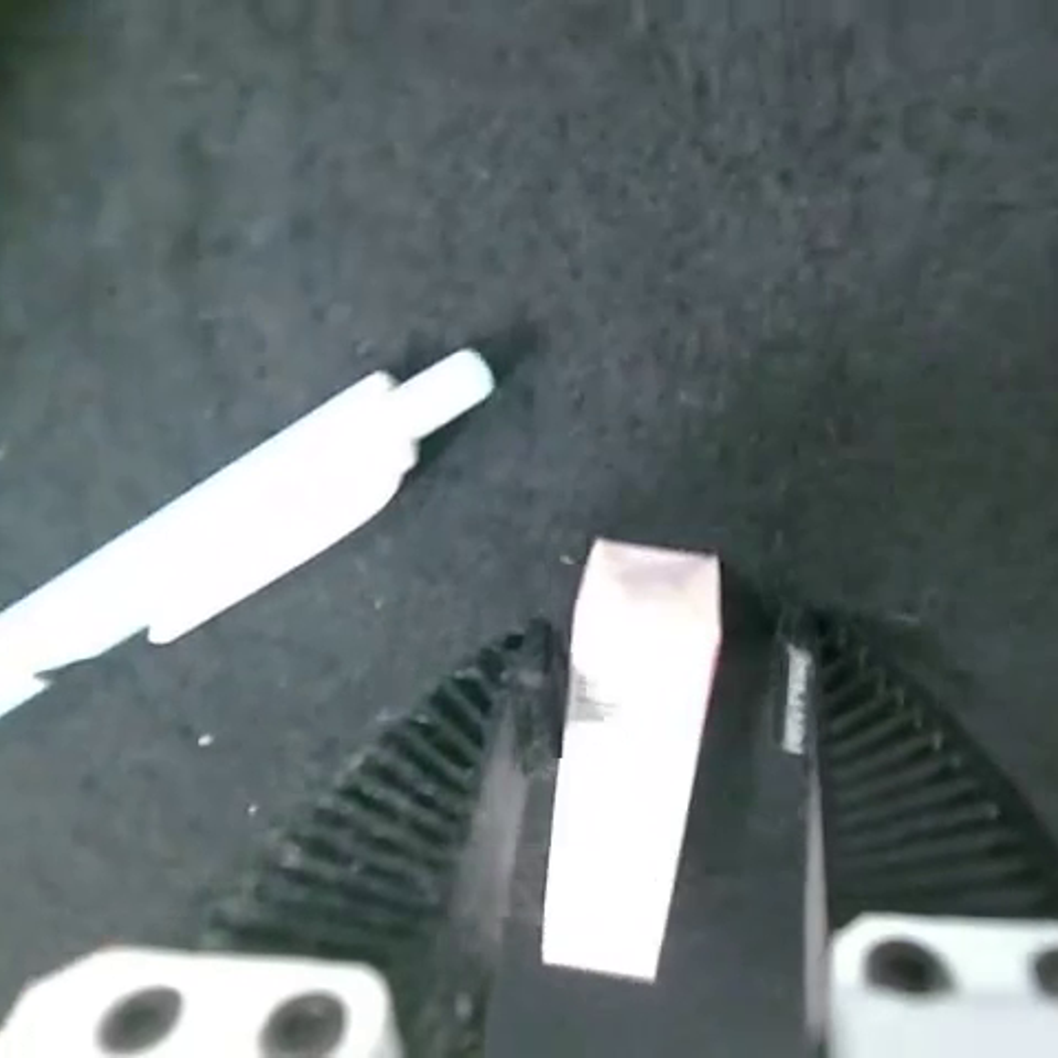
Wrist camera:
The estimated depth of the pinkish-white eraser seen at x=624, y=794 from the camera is 0.129 m.
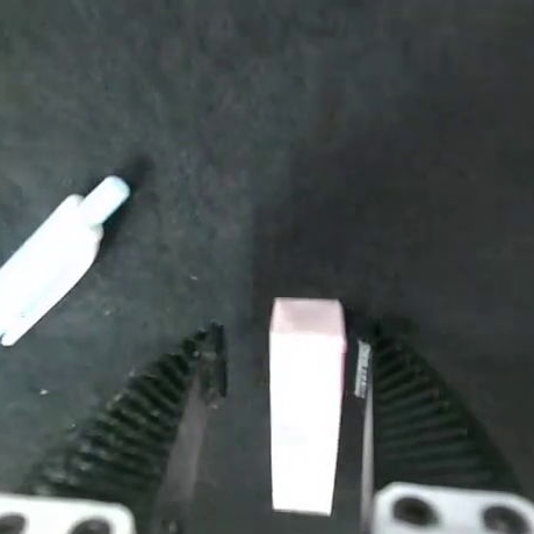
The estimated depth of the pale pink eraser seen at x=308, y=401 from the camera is 0.124 m.
